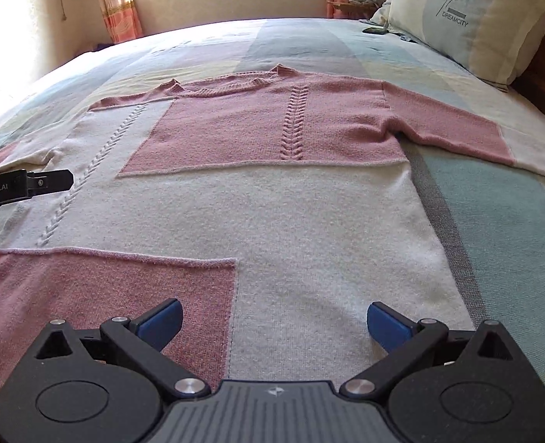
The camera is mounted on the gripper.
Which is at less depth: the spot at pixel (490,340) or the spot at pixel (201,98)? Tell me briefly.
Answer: It's the spot at pixel (490,340).
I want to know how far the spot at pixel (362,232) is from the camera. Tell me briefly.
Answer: Its depth is about 19.8cm.
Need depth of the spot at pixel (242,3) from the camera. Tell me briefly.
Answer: About 190.7cm.
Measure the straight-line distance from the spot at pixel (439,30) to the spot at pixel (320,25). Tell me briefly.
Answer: About 53.7cm.
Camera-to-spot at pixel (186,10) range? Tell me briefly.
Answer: The camera is 192.6cm from the spot at pixel (186,10).
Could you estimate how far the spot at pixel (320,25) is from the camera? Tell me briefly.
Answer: It's roughly 97.3cm from the lens.
